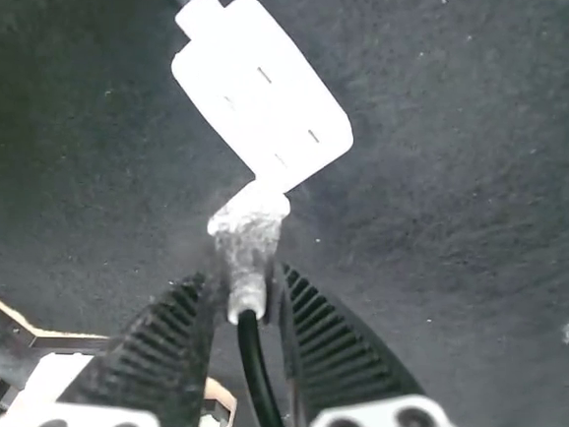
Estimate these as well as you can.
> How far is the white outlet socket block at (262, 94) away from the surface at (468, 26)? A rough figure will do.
around 6 centimeters
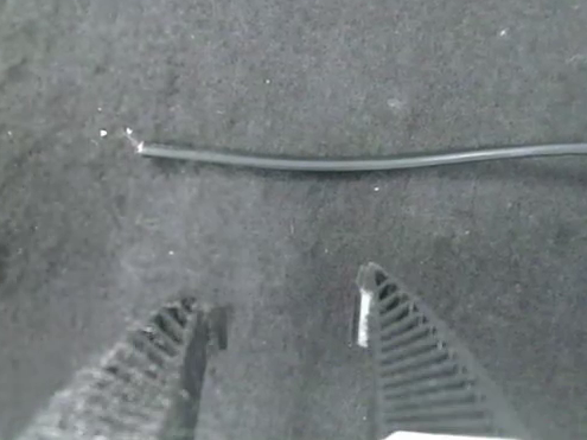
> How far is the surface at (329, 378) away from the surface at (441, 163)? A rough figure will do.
around 7 centimeters
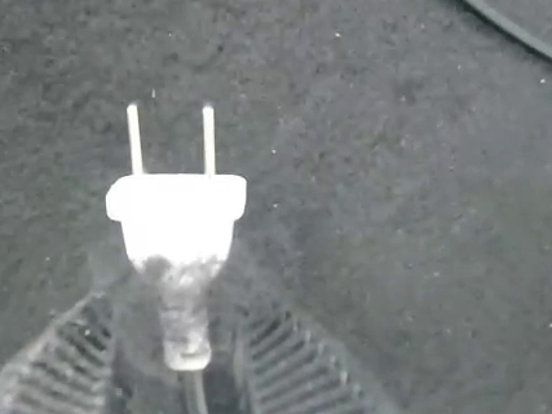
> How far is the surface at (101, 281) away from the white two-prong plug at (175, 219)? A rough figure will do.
around 5 centimeters
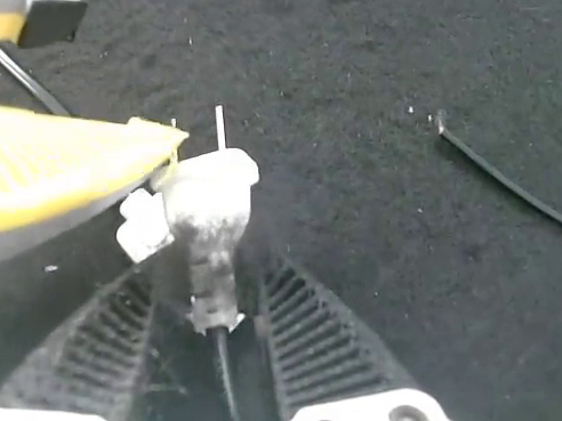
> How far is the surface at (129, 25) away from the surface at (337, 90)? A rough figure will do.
around 9 centimeters
